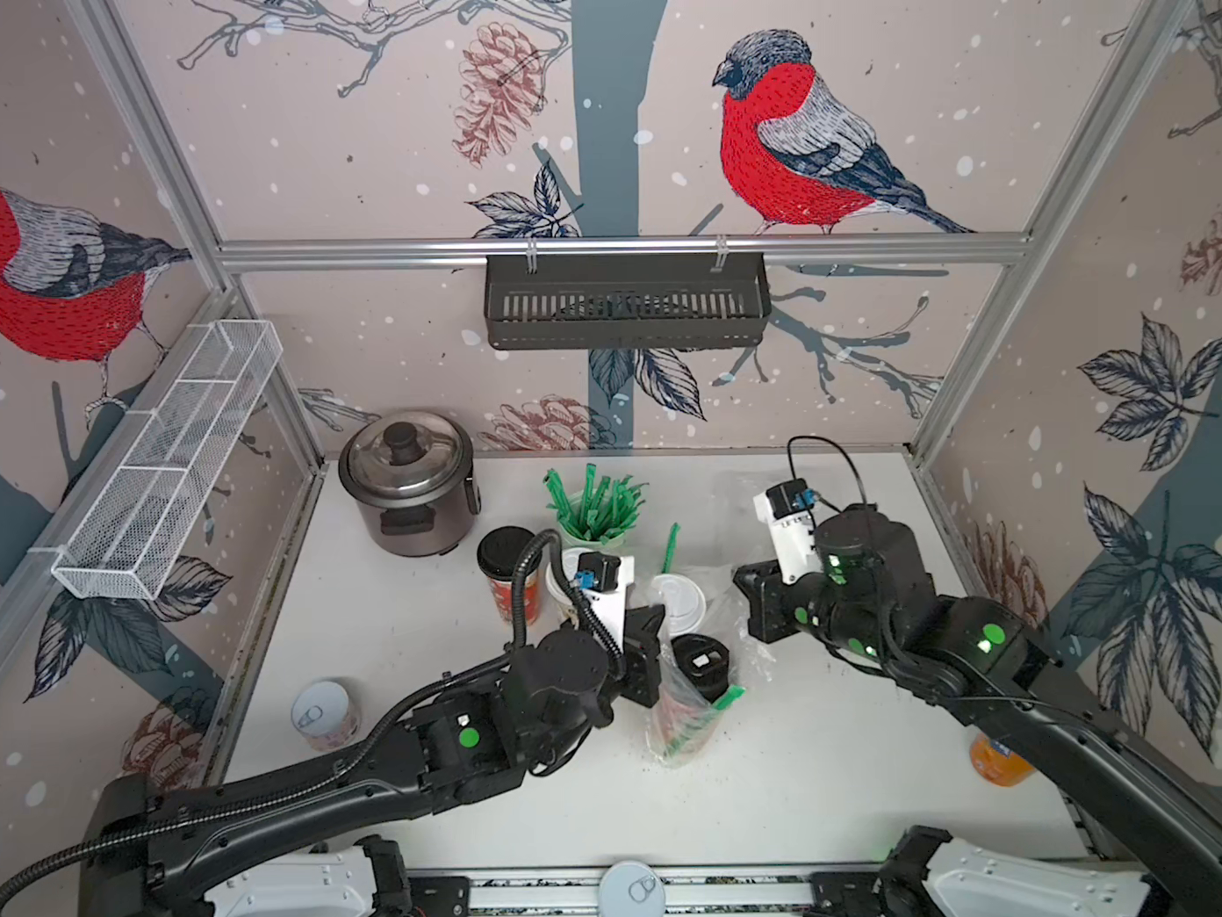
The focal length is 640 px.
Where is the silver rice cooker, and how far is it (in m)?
(412, 486), 0.939 m
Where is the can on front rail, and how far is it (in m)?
(630, 895), 0.712 m
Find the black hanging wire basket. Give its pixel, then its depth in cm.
(638, 300), 108.1 cm
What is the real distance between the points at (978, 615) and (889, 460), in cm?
84.4
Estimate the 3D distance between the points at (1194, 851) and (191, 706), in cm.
107.9
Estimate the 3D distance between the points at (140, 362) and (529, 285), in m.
0.539
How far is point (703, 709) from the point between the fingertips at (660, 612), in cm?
10.9
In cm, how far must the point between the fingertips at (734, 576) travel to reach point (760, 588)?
11.1
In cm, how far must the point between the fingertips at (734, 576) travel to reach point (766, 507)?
11.7
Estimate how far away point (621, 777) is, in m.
0.853
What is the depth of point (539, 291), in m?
0.961
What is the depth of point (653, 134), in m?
0.866
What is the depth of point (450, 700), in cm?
53.0
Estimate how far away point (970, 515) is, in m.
1.118
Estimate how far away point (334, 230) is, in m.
0.947
